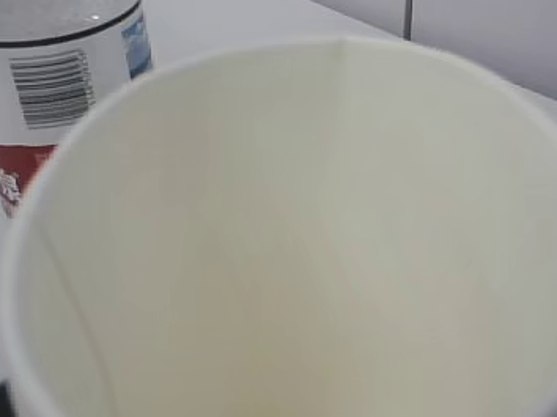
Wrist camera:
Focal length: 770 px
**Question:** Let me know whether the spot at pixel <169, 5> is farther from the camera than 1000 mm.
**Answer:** Nope.

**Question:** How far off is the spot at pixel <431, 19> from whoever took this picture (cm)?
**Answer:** 49.8 cm.

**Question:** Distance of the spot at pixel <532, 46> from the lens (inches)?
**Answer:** 17.6 in.

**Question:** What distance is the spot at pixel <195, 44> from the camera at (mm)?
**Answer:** 524 mm.

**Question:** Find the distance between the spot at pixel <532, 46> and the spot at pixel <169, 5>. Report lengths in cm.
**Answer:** 27.8 cm.

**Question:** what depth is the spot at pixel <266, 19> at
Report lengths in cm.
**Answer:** 55.3 cm.

